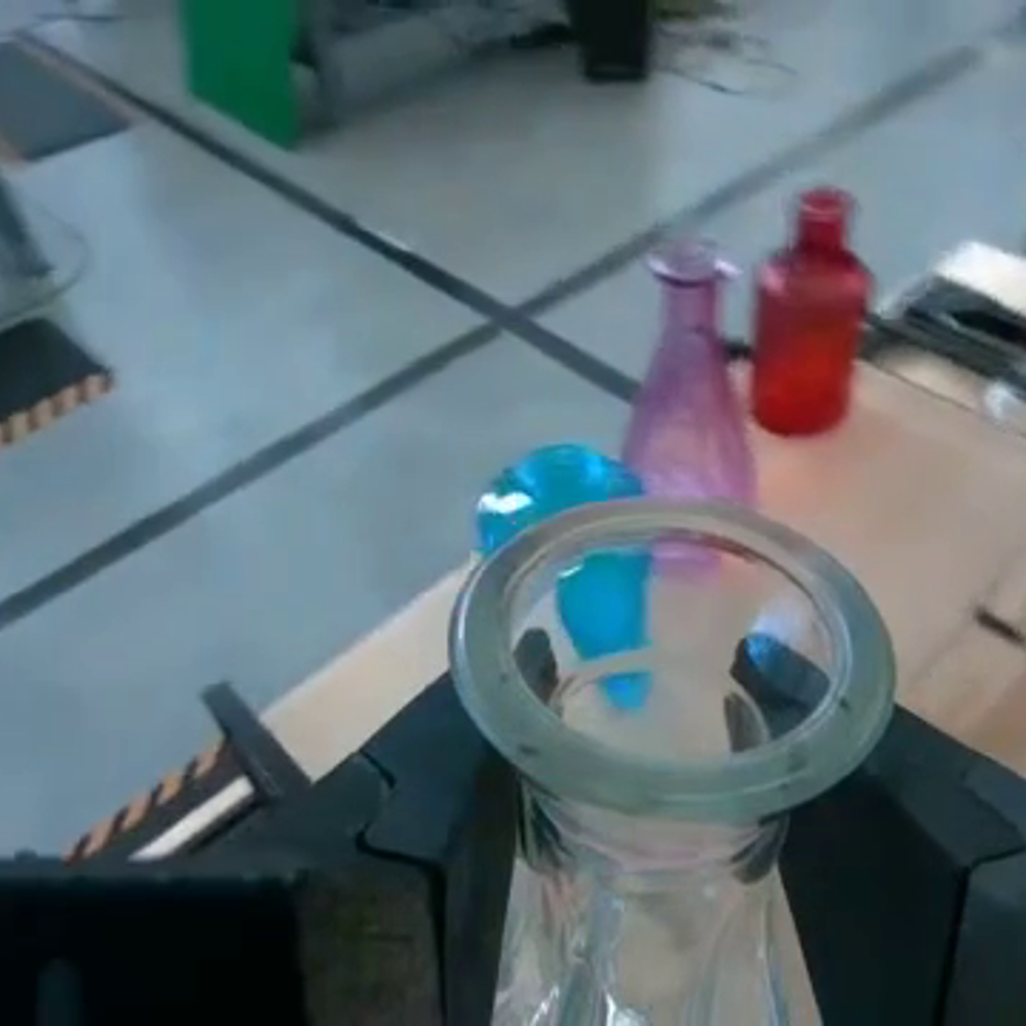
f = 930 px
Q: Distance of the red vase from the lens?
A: Around 0.458 m.
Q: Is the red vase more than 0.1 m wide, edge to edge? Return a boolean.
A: False
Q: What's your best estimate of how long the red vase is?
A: Around 0.130 m.
